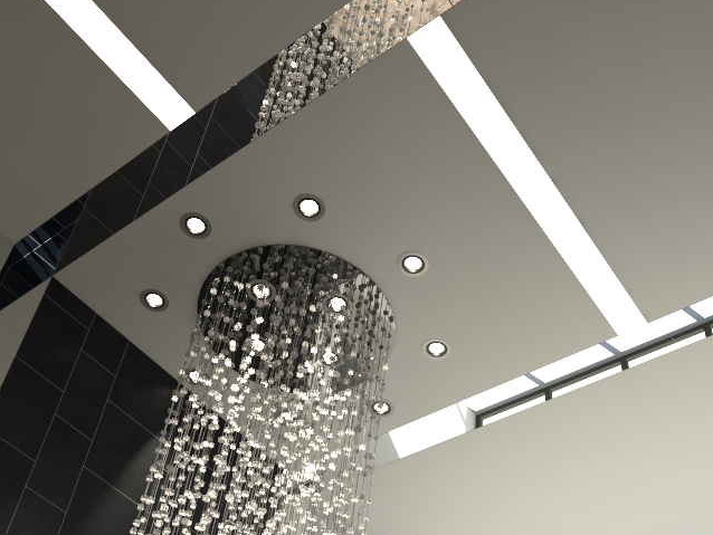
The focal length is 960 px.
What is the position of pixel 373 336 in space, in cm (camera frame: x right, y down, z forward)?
(11, 45, 637)

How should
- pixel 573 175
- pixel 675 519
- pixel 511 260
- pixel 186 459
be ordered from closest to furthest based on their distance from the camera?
pixel 186 459 < pixel 573 175 < pixel 511 260 < pixel 675 519

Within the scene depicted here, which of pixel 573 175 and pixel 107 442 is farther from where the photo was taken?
pixel 107 442

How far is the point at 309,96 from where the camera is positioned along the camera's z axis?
5351mm

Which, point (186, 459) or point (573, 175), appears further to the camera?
point (573, 175)

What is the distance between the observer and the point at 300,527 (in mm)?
7224

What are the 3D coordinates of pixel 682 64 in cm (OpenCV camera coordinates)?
(160, -97, 501)

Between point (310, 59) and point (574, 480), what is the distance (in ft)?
12.2

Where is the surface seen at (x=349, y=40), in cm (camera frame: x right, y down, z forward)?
(-3, -109, 514)

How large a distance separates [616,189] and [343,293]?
1.75 metres

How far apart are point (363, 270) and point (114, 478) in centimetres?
203

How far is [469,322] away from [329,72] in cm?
185

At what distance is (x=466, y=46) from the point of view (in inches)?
200

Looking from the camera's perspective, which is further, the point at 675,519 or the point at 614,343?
the point at 675,519

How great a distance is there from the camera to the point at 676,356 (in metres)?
6.20

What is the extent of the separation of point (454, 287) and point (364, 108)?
1.29 m

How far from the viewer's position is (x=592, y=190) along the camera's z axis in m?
5.50

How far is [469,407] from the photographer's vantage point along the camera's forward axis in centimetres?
671

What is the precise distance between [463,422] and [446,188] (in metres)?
1.96

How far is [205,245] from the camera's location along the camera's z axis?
239 inches

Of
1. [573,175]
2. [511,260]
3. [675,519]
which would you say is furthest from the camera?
[675,519]

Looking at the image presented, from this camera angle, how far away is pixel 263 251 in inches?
237

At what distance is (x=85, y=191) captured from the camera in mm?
5905
